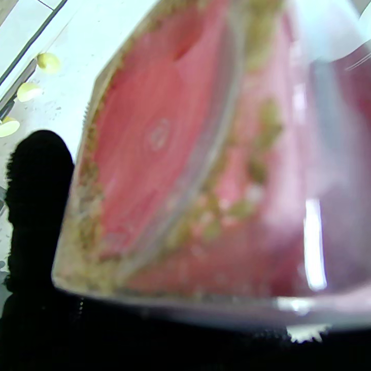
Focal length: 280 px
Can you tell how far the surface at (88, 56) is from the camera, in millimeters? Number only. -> 616
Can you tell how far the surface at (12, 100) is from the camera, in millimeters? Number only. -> 557
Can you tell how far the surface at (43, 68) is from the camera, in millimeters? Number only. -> 584
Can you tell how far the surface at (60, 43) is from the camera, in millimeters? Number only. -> 600
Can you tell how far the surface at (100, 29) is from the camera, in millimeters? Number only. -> 630
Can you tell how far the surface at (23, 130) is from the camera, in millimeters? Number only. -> 563
